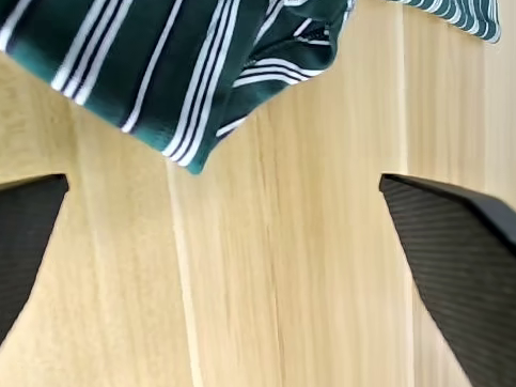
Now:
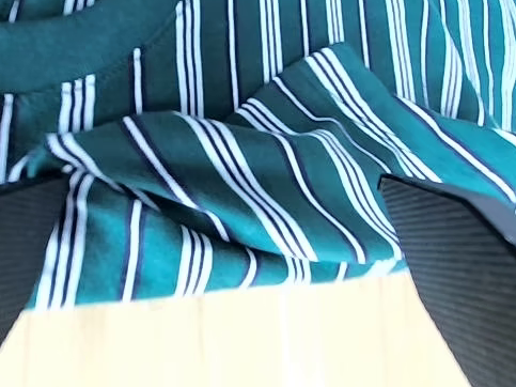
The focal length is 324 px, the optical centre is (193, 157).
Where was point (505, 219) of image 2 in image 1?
on the gripper
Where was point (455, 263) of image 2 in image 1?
on the gripper
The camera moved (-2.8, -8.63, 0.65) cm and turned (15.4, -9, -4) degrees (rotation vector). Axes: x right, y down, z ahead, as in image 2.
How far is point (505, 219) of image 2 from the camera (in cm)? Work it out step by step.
Match in image 1: it moves with the camera, so can't triangulate
Depth ≈ 6.0 cm
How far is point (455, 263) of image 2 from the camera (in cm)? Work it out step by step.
Match in image 1: it moves with the camera, so can't triangulate
Depth ≈ 6.7 cm
